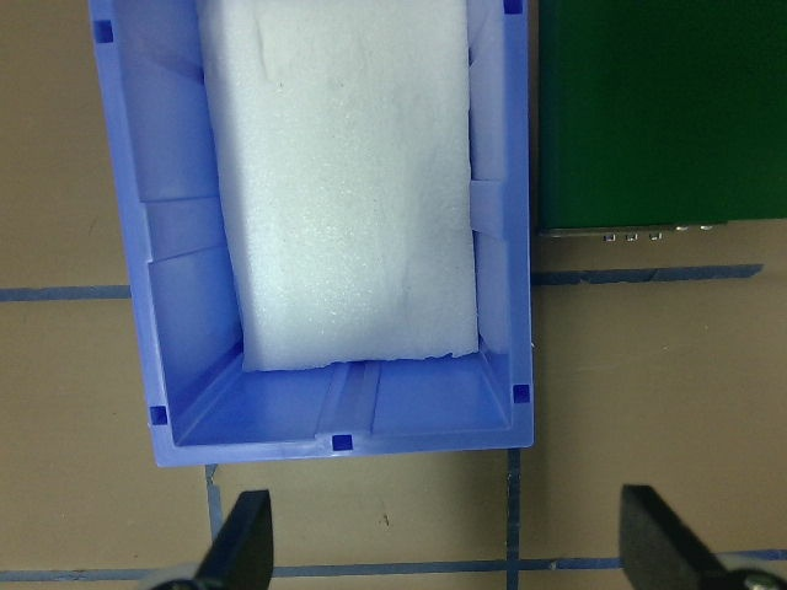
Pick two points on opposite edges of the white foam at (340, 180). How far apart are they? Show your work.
Physical size ≈ 16.7 cm
Edge pixels: (221, 185), (469, 176)
Size in pixels = sqrt((469 - 221)^2 + (185 - 176)^2) = 248 px
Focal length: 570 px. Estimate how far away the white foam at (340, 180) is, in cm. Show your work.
Distance = focal length * physical size / size in pixels = 570 * 16.7 / 248 = 38.4 cm
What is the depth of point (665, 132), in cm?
34.2
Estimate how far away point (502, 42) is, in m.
0.28
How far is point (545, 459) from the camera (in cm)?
46.0
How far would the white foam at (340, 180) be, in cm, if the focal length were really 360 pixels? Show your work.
Distance = focal length * physical size / size in pixels = 360 * 16.7 / 248 = 24.2 cm
